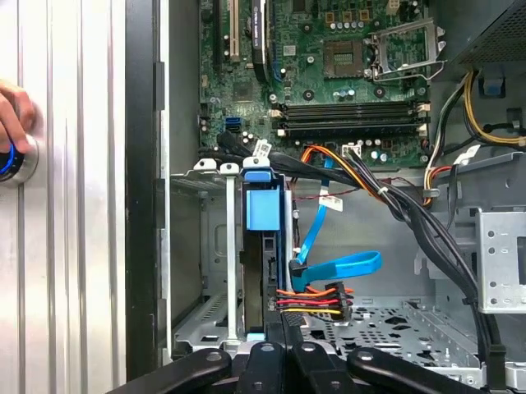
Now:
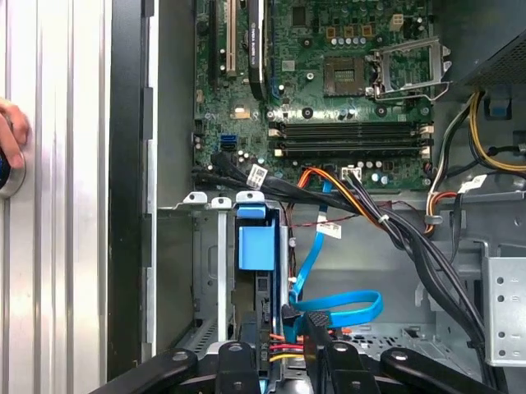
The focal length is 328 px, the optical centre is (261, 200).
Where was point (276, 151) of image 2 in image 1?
[279, 131]
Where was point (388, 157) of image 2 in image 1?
[386, 135]
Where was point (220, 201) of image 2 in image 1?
[228, 167]
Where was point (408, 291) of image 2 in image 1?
[408, 263]
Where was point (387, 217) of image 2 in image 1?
[386, 189]
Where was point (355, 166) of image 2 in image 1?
[355, 143]
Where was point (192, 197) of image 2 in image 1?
[202, 163]
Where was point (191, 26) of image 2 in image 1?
[196, 14]
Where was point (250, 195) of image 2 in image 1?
[256, 161]
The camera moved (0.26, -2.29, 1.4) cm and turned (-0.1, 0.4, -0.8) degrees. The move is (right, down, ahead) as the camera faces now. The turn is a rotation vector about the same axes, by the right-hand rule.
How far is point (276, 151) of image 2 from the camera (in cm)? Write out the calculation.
In image 1: (279, 131)
Lens distortion: small
Without the rotation = (279, 131) rotated by (0.1, -0.4, 0.8) degrees = (278, 131)
Parallax in y = 131 - 151 = -20 px
Pixels from centre = 131 - 200 = -69 px
Depth = (focal length * move down - pixels from centre * move ahead) / parallax = (328 * (-2.29) - (-69) * 1.4) / (-20) = (-751.12 - (-96.6)) / (-20) = -654.52 / (-20) = 32.7 cm
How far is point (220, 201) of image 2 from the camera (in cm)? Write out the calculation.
In image 1: (228, 167)
Lens distortion: small
Without the rotation = (228, 167) rotated by (0.1, -0.4, 0.8) degrees = (226, 166)
Parallax in y = 166 - 201 = -35 px
Pixels from centre = 166 - 200 = -34 px
Depth = (focal length * move down - pixels from centre * move ahead) / parallax = (328 * (-2.29) - (-34) * 1.4) / (-35) = (-751.12 - (-47.6)) / (-35) = -703.52 / (-35) = 20.1 cm
